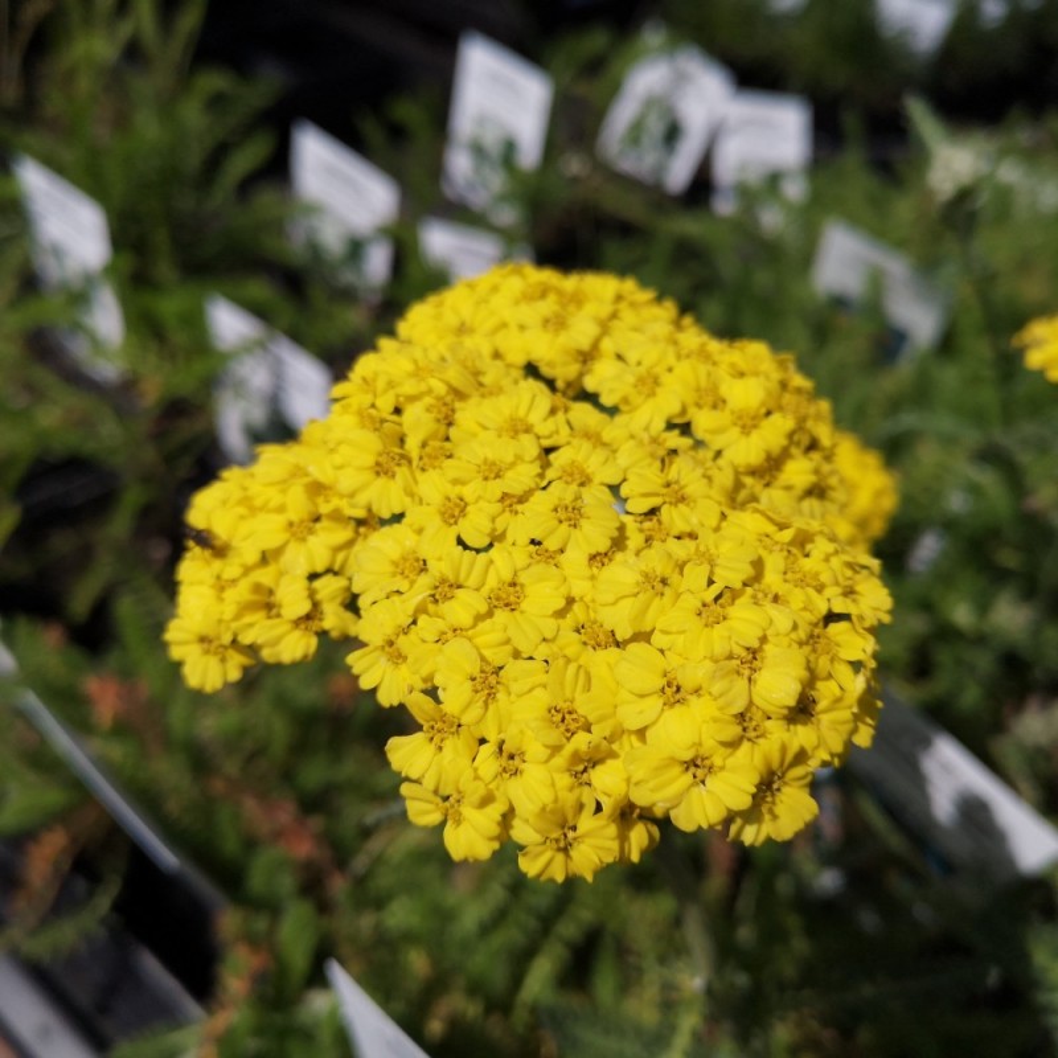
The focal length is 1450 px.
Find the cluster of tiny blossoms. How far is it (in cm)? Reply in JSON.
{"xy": [564, 568], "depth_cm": 14.2}
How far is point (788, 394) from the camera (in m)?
0.155
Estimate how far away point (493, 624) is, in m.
0.139
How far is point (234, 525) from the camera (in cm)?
15.0
